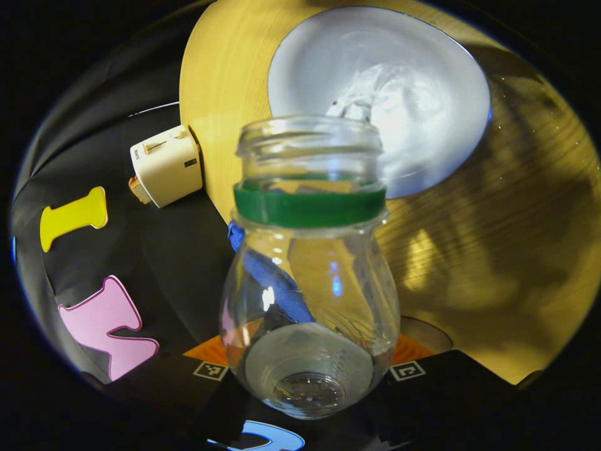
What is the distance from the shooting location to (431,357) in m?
0.06

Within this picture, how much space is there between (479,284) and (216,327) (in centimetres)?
48.4

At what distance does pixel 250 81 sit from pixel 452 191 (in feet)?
0.83

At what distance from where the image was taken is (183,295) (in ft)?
1.28

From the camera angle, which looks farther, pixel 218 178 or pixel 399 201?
pixel 218 178

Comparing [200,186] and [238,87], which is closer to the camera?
[238,87]

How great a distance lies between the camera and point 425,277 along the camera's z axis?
6.08 inches

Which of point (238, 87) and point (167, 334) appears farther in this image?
point (167, 334)

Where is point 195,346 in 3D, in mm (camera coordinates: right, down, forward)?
(-242, 300, 326)

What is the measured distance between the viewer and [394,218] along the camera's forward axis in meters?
0.15

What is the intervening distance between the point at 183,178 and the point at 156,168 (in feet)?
0.33

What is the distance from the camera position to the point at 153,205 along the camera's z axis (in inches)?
19.02

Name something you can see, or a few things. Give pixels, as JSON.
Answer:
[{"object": "tipped water bottle", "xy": [308, 294]}]

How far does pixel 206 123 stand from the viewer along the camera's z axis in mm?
333

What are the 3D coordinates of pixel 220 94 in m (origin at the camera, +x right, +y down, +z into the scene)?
(-0.136, -0.243, 0.244)

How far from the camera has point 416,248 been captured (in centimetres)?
15.0

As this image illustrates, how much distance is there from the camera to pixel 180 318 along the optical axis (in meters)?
0.35

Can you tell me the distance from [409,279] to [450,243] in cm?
6.6
